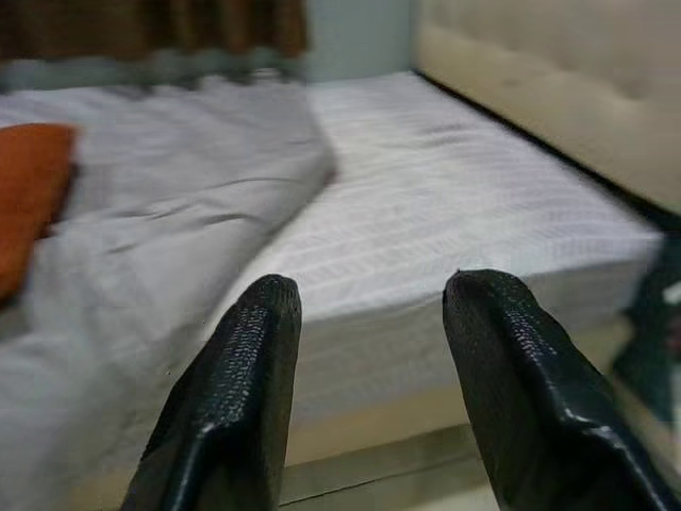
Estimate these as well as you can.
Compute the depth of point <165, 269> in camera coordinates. 530mm.
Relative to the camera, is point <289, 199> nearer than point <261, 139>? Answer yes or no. Yes.
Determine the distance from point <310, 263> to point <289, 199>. 128mm.
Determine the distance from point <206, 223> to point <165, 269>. 96mm.
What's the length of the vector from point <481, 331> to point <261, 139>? 897mm.
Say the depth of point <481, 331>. 80mm.
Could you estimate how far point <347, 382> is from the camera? 623mm.
